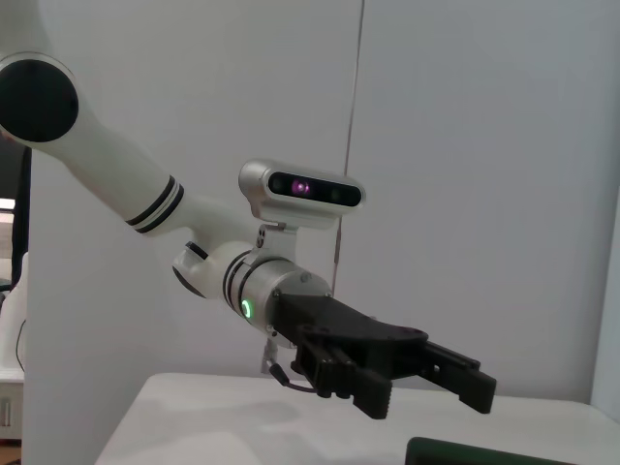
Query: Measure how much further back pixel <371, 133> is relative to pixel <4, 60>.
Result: ~33.7 centimeters
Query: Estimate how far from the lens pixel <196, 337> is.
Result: ~73.0 centimeters
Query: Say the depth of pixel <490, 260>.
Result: ~75.9 centimeters
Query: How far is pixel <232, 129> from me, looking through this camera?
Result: ~71.1 centimeters
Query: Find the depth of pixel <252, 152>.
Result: ~71.6 centimeters
